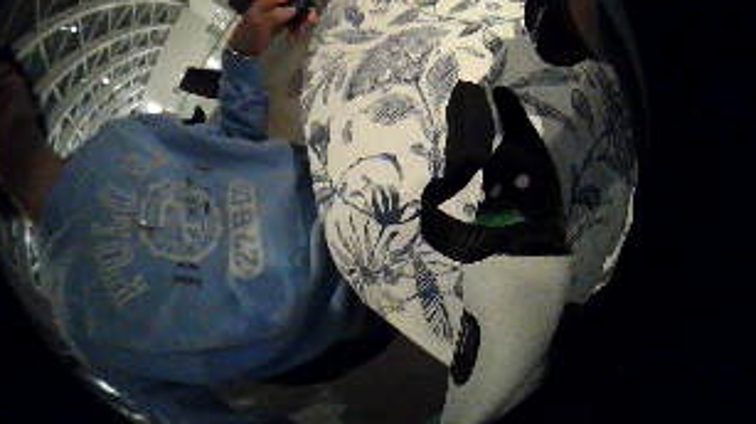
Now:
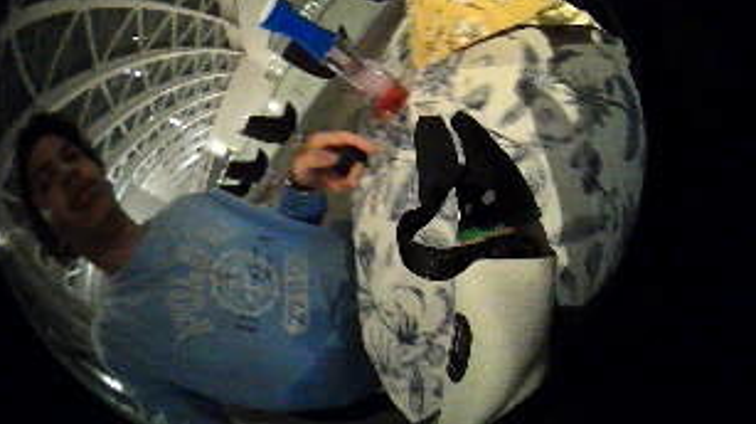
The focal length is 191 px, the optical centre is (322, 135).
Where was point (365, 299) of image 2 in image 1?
[324, 190]
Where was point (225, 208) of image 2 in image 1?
[159, 129]
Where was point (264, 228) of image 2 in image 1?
[200, 151]
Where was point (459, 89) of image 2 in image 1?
out of view
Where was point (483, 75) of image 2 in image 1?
out of view
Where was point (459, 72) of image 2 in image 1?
out of view
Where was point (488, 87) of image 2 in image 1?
out of view
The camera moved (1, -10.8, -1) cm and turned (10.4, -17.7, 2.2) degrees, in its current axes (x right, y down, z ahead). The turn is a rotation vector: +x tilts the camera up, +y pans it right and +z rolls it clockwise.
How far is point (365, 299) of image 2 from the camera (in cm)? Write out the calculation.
Match in image 1: (324, 190)
Lens distortion: too large to triangulate
Depth by eye ≈ 17.9 cm
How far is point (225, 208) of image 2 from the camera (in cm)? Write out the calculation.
Match in image 1: (159, 129)
Lens distortion: too large to triangulate
Depth by eye ≈ 39.7 cm
